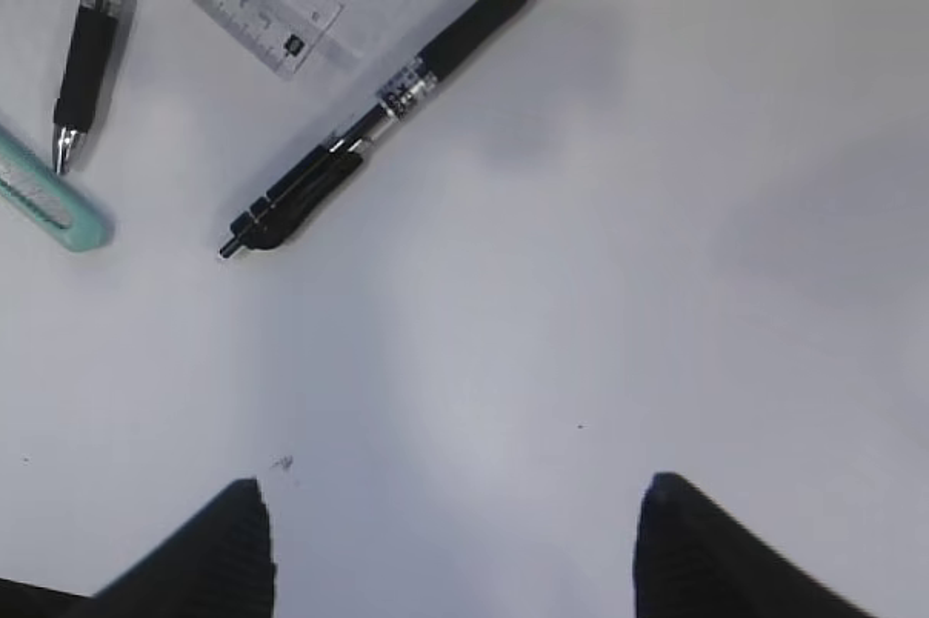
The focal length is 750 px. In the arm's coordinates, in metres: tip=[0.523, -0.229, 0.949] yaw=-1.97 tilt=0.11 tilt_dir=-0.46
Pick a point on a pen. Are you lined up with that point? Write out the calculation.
Pen: at (291, 200)
Going straight down, the gripper lands at: (438, 274)
Error right in the picture: about -0.049 m
Error up in the picture: about 0.027 m
Picture right, in the arm's axes = (cos(yaw), sin(yaw)) = (cos(-1.97), sin(-1.97)) = (-0.389, -0.921)
Picture up, in the arm's axes = (-sin(yaw), cos(yaw)) = (0.921, -0.389)
Move = error right * picture right + error up * picture up = -0.049 * (-0.389, -0.921) + 0.027 * (0.921, -0.389) = (0.044, 0.035) m
New position = tip + move = (0.523, -0.229) + (0.044, 0.035) = (0.567, -0.194) m
Distance to move = sqrt(0.044^2 + 0.035^2) = 0.056 m
Lined up (within 0.02 m)? 0.056 >= 0.02, so no
